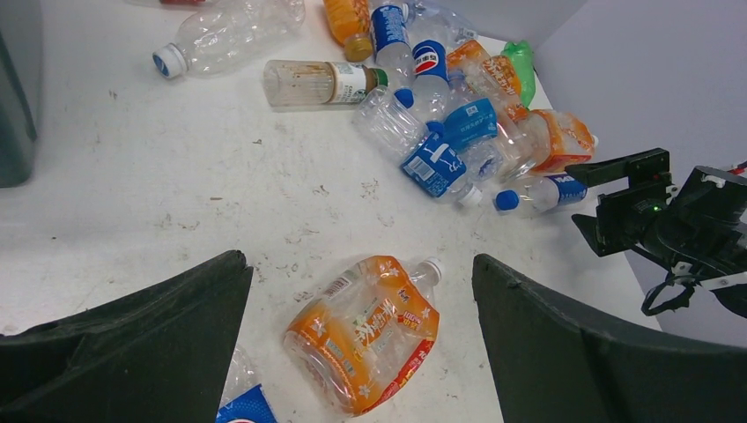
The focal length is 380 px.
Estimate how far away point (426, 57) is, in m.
0.599
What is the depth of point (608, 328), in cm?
7.5
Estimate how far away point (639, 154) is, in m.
0.495
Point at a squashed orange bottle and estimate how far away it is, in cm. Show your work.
Location: (349, 18)
Opposite edges: (331, 31), (368, 28)
Apparent size = sqrt((368 - 331)^2 + (31 - 28)^2) = 37 px
Real size ≈ 5.5 cm
Distance = focal length * real size / apparent size = 380 * 5.5 / 37 = 56.5 cm
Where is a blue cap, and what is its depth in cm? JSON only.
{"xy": [506, 198], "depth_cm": 58.0}
